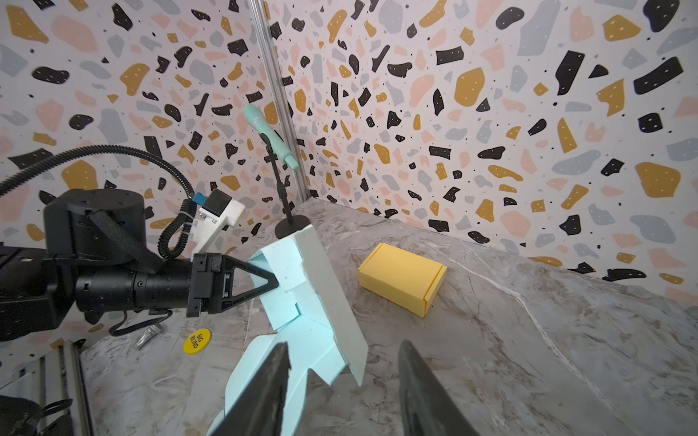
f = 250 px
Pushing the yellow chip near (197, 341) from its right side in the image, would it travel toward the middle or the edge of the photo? The edge
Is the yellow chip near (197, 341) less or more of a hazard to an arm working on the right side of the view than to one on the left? Less
